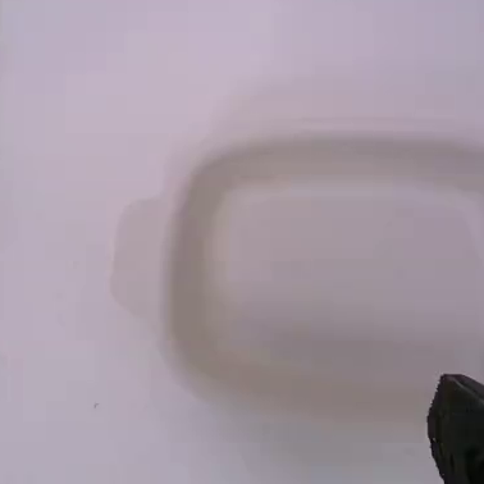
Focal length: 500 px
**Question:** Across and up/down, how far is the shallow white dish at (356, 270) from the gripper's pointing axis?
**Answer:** You'd move 8.9 centimeters right and 7.0 centimeters down.

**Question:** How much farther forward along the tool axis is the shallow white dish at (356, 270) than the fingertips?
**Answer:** Close to 16.5 centimeters.

